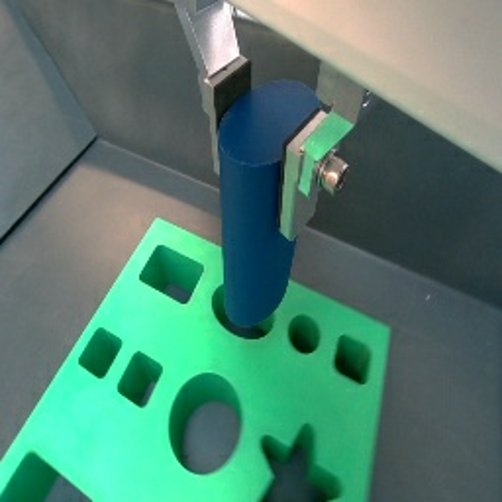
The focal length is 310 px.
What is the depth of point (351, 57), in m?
0.072
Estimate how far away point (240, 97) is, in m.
0.136
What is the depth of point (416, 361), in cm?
28.7
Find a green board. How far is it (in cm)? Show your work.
Position in the image: (159, 348)
Opposite edges: (65, 360), (385, 360)
Span in pixels = 385 - 65 = 320 px
Actual span ~ 25.0 cm
Depth = focal length * actual span / span in pixels = 310 * 25.0 / 320 = 24.2 cm
